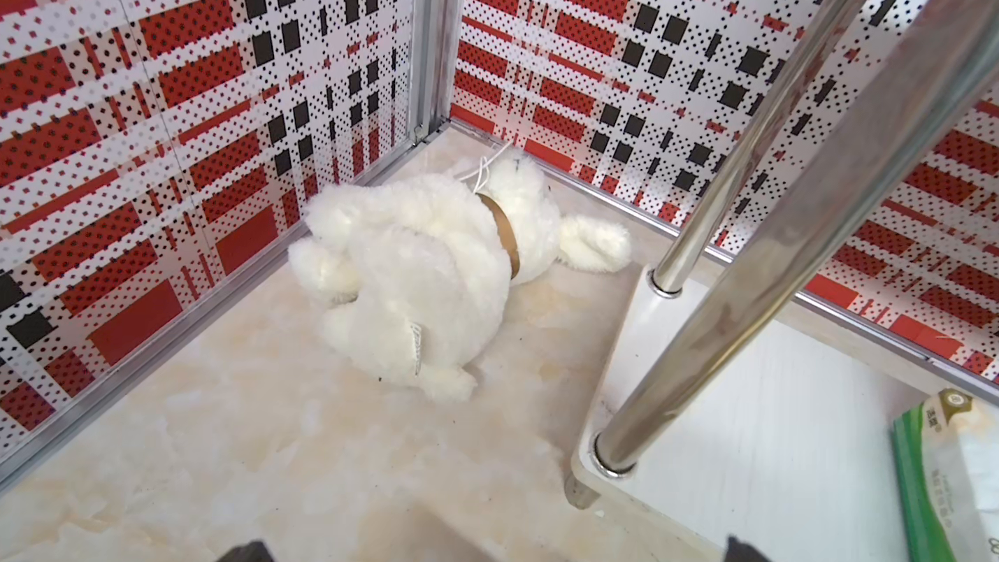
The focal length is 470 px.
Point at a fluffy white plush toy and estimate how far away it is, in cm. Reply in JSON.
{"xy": [417, 253], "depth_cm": 29.9}
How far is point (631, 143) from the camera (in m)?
0.565
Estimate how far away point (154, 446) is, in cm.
31.2
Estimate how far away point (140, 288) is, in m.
0.375
